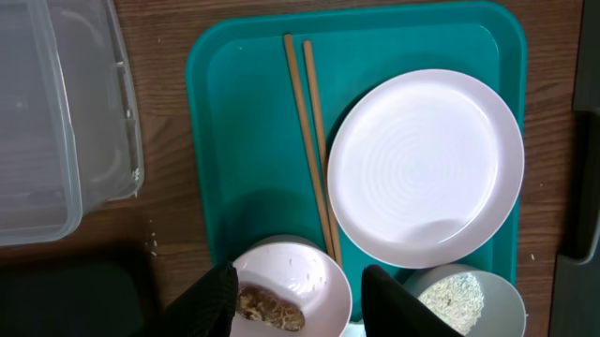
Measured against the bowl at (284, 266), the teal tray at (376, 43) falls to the right in the image.
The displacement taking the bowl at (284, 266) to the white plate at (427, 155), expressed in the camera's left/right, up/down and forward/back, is 13.9 centimeters right, 10.9 centimeters up and 0.8 centimeters back.
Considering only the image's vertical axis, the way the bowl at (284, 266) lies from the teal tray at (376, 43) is down.
